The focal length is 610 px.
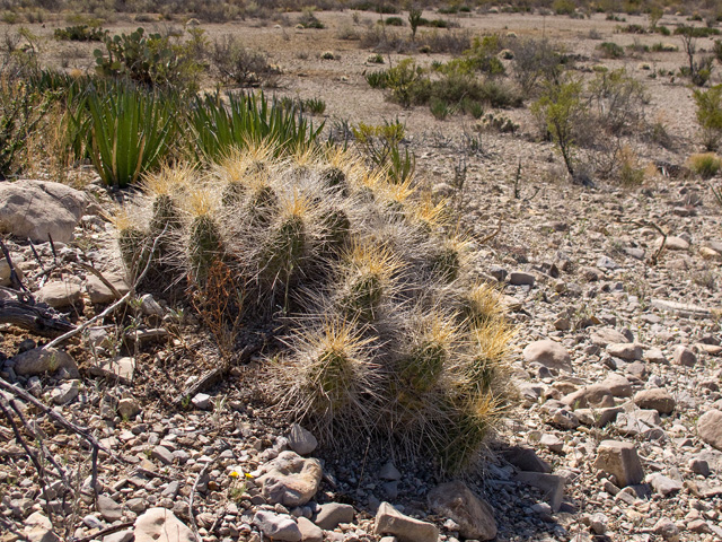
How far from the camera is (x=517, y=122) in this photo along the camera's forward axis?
38.7 ft

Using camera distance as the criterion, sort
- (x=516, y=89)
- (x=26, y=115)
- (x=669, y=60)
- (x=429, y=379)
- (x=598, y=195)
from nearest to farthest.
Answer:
(x=429, y=379), (x=26, y=115), (x=598, y=195), (x=516, y=89), (x=669, y=60)

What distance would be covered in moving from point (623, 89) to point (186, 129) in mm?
11552

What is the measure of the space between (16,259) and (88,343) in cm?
114

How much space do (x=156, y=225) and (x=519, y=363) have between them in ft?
8.30

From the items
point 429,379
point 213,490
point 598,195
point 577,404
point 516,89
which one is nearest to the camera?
point 213,490

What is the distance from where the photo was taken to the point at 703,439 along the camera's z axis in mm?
3574

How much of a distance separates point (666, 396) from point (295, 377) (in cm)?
248

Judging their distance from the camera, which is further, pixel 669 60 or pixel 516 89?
pixel 669 60

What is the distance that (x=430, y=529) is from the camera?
240cm

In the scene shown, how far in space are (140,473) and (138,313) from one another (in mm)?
949

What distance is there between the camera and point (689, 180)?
8.73 m

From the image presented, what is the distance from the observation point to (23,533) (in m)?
1.86

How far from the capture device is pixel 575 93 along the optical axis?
1020cm

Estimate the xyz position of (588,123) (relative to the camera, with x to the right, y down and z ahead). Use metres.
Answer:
(3.96, -2.56, 10.63)

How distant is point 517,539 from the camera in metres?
2.67

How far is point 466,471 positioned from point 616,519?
74cm

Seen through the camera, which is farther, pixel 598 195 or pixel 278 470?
pixel 598 195

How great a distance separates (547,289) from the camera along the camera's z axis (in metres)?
5.29

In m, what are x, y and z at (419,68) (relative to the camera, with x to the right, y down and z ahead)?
(1.25, -4.35, 13.12)

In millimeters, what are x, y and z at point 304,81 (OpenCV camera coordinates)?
(-1397, -4633, 14977)

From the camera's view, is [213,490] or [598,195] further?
[598,195]

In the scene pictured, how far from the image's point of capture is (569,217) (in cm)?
691
